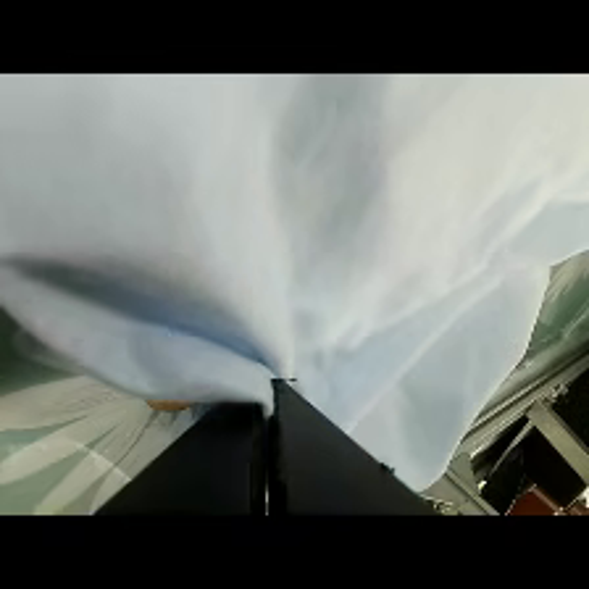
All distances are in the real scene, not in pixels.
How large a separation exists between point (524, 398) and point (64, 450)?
473 mm

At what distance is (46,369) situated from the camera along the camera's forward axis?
0.135m

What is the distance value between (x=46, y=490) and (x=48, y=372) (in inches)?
1.77

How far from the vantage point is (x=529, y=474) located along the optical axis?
25.79 inches

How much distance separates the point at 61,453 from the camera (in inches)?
6.24

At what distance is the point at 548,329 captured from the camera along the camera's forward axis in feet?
1.557

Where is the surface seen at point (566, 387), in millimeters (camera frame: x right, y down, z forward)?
(277, 79, 600)

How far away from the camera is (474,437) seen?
488 millimetres

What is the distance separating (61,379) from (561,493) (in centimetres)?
60.9

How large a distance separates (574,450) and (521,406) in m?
0.071

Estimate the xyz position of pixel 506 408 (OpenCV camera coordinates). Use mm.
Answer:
(194, 87, 528)

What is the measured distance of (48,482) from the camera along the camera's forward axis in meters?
0.162

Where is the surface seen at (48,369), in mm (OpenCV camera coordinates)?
(-48, 14, 135)

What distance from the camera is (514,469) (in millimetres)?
650

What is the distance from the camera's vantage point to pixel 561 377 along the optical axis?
585 mm

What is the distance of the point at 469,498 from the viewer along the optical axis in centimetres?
44.1
